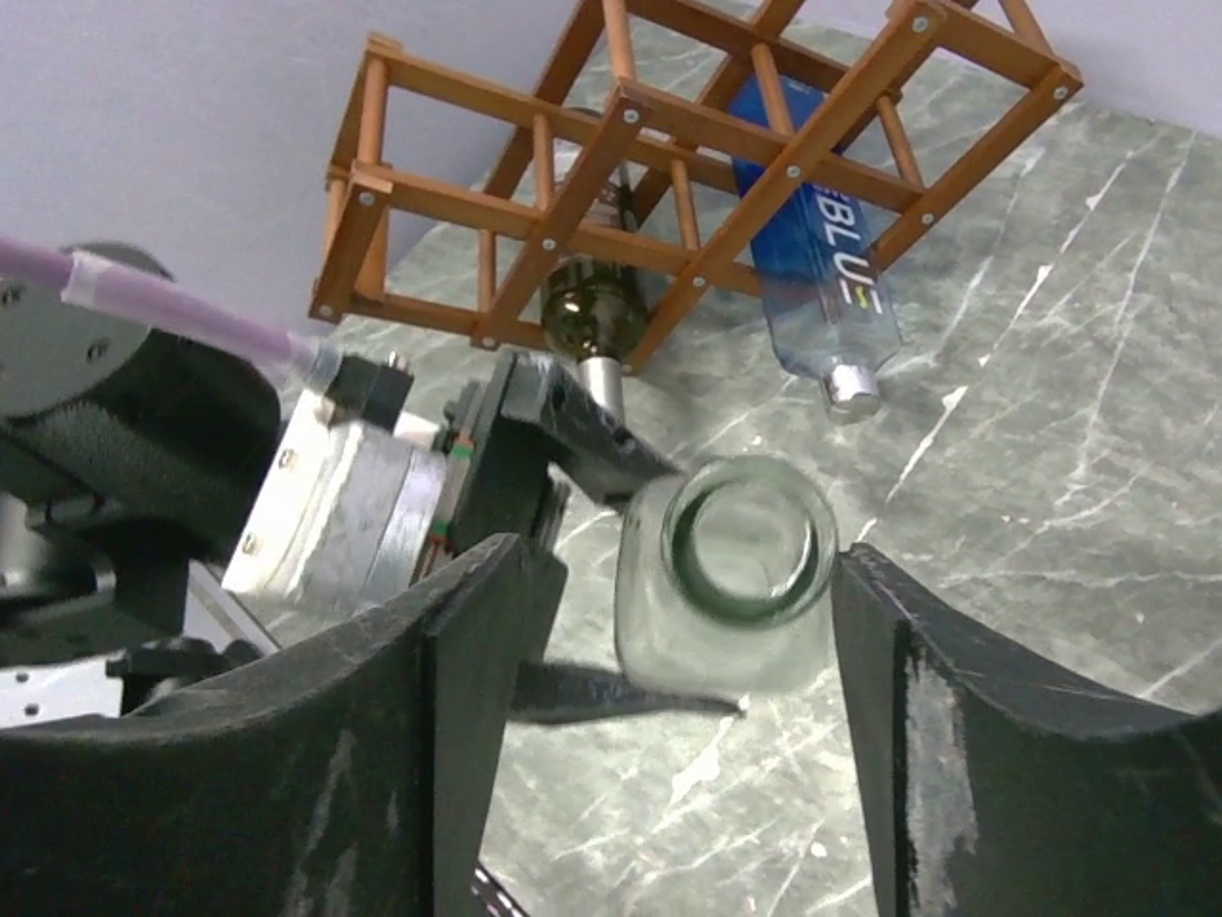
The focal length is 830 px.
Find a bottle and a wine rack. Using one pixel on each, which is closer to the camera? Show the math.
Bottle: at (825, 295), depth ≈ 49.7 cm
Wine rack: at (667, 123), depth ≈ 44.7 cm
Comparison: 44.7 < 49.7
Answer: wine rack
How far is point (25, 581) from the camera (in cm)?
25.5
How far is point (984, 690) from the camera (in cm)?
7.8
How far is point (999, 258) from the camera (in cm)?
60.4
